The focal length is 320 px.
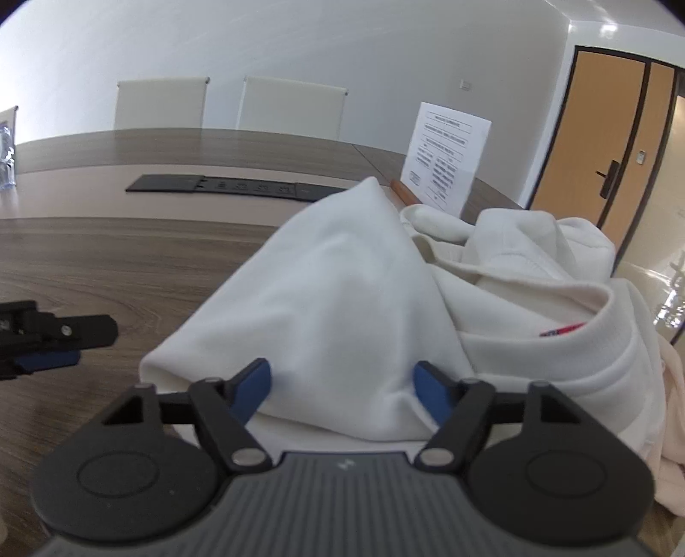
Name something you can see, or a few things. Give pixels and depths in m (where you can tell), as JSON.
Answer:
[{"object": "paper sign", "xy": [445, 159], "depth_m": 0.532}, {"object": "white sweatshirt", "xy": [343, 274]}]

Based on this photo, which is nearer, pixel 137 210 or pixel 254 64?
pixel 137 210

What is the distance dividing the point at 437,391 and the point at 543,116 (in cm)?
344.8

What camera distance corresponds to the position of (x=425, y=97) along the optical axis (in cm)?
216.5

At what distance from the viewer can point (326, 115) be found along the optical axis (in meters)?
1.09

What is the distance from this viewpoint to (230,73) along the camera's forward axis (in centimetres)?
180.8

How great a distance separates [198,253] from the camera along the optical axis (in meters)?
0.34

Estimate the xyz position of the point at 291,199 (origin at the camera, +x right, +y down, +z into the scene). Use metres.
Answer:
(-0.091, -0.157, 0.515)

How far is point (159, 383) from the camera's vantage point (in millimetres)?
127

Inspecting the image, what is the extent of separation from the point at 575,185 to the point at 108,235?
3104 millimetres

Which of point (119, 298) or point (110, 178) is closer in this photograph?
point (119, 298)

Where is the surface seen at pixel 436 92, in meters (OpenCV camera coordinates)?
(0.727, -1.615, 2.149)

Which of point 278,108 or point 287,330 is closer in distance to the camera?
point 287,330

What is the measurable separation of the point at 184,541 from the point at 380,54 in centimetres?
263.0

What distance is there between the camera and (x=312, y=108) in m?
1.07

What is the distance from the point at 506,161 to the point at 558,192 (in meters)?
0.58

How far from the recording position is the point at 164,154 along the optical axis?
633 millimetres

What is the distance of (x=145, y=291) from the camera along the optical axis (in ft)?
0.88
